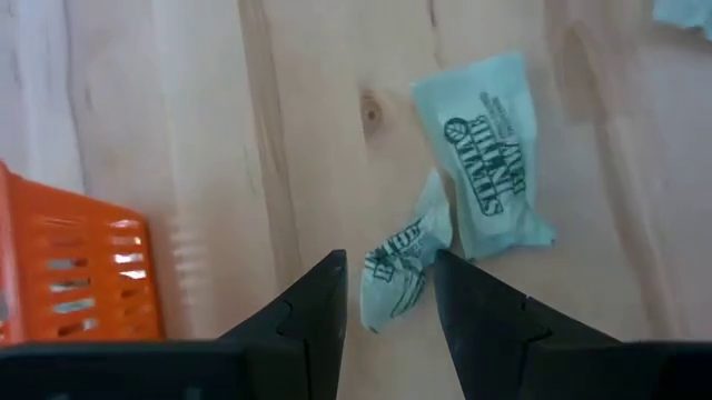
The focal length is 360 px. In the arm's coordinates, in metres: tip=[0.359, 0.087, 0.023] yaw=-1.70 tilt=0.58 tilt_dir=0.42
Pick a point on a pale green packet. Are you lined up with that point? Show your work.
Pale green packet: pixel (473, 100)
Where the gripper would land: (398, 265)
Offset right in the picture ≈ 0.026 m
Offset up in the picture ≈ 0.052 m
Picture right, in the arm's axes = (cos(yaw), sin(yaw)) = (cos(-1.70), sin(-1.70)) = (-0.129, -0.992)
Picture up, in the arm's axes = (-sin(yaw), cos(yaw)) = (0.992, -0.129)
Move = offset right · picture right + offset up · picture up = 0.026 · (-0.129, -0.992) + 0.052 · (0.992, -0.129) = (0.048, -0.033) m
New position = tip + move = (0.359, 0.087) + (0.048, -0.033) = (0.407, 0.054) m
Length of the move = √(0.048² + (-0.033)²) = 0.058 m
Lined up (within 0.02 m)? 0.058 ≥ 0.02, so no
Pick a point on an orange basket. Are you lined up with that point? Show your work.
Orange basket: pixel (78, 288)
Where the gripper would land: (398, 265)
Offset right in the picture ≈ -0.101 m
Offset up in the picture ≈ -0.008 m
Picture right, in the arm's axes = (cos(yaw), sin(yaw)) = (cos(-1.70), sin(-1.70)) = (-0.129, -0.992)
Picture up, in the arm's axes = (-sin(yaw), cos(yaw)) = (0.992, -0.129)
Move = offset right · picture right + offset up · picture up = -0.101 · (-0.129, -0.992) + (-0.008) · (0.992, -0.129) = (0.005, 0.101) m
New position = tip + move = (0.359, 0.087) + (0.005, 0.101) = (0.364, 0.188) m
Length of the move = √(0.005² + 0.101²) = 0.101 m
Lined up (within 0.02 m)? 0.101 ≥ 0.02, so no
